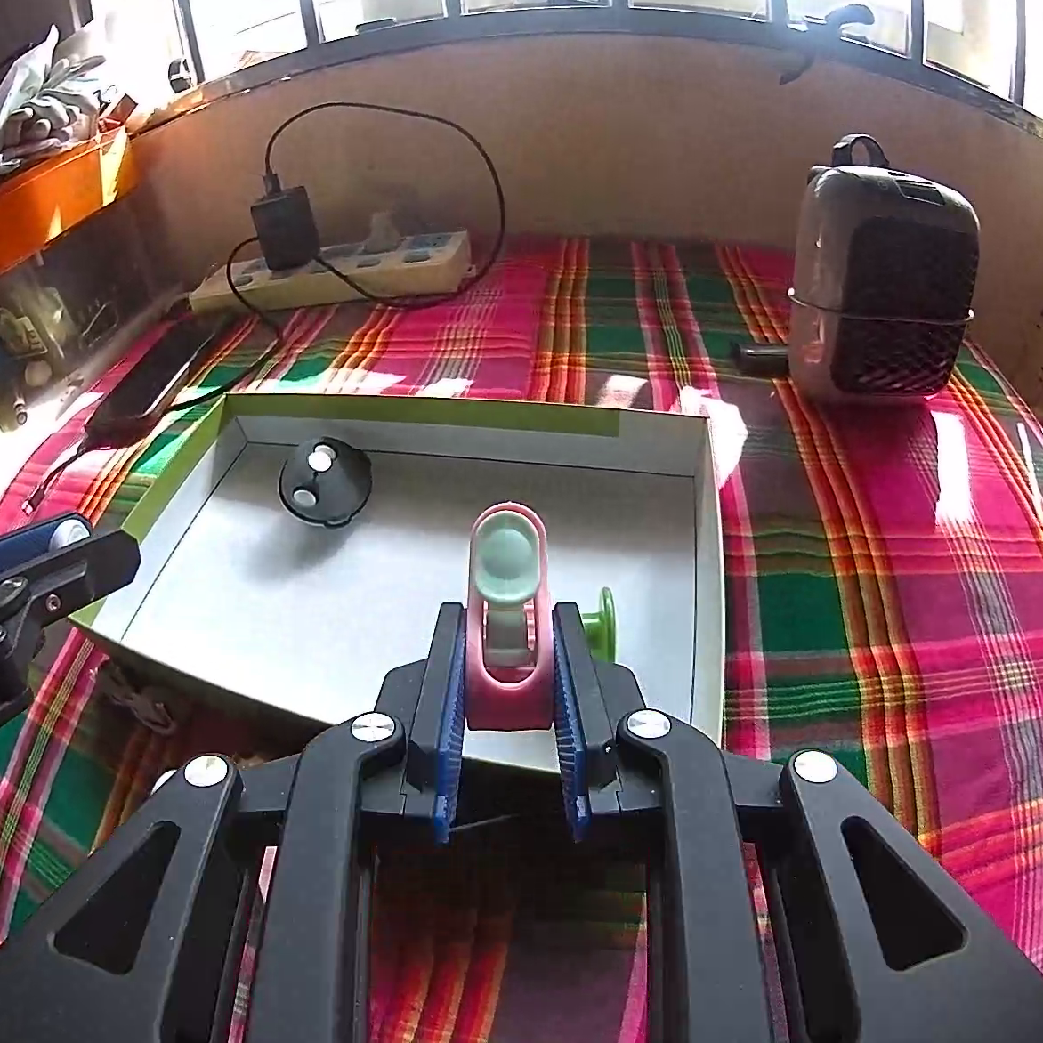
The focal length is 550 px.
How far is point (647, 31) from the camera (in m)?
0.323
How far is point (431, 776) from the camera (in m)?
0.071
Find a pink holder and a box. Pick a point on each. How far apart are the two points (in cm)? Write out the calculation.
Pink holder: at (497, 703), depth ≈ 10.4 cm
Box: at (265, 607), depth ≈ 20.9 cm
Difference across the image ≈ 9.8 cm
Depth difference = 20.9 - 10.4 = 10.5 cm
Straight-line distance = √(difference across the image² + depth difference²) = √(9.8² + 10.5²) = 14.4 cm
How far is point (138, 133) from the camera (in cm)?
40.9
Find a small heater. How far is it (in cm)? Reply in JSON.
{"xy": [888, 245], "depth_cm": 19.4}
